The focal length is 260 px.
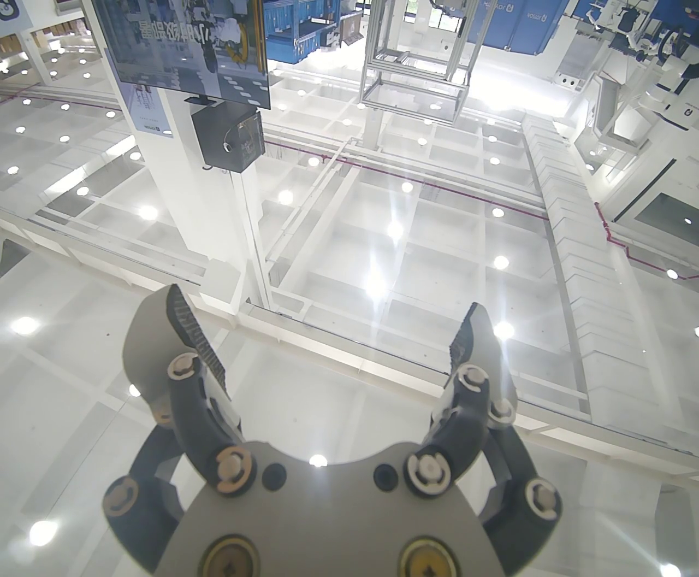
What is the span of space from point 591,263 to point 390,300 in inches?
107.08

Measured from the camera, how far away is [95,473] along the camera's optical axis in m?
2.52

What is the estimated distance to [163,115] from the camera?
151.8cm

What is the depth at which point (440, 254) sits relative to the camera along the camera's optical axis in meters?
3.98

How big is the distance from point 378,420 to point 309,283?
6.461 ft

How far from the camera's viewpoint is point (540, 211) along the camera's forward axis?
433.9 cm

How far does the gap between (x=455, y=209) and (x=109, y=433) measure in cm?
580.2

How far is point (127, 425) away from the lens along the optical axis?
2827 mm

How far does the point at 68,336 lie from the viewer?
326.9cm

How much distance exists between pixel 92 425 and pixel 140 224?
9.271 ft

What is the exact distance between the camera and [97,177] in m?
4.33

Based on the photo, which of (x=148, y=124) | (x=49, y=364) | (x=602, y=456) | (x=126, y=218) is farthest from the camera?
(x=126, y=218)

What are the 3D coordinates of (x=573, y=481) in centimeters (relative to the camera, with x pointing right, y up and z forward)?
(264.3, -210.4, 263.4)

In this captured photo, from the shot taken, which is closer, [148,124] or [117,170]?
[148,124]

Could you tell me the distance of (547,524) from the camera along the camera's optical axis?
61mm

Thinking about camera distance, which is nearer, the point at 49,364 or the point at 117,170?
the point at 49,364

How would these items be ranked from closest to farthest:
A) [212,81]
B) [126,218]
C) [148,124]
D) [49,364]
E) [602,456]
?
[212,81] → [148,124] → [602,456] → [49,364] → [126,218]

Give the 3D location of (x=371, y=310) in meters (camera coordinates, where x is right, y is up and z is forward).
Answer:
(0.470, -0.244, 3.411)

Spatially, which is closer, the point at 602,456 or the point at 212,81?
the point at 212,81

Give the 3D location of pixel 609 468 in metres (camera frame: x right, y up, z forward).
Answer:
(2.676, -1.725, 2.255)

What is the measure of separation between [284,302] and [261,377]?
1.01 metres

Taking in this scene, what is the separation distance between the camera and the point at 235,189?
193.3 centimetres

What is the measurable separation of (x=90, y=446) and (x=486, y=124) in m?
8.89
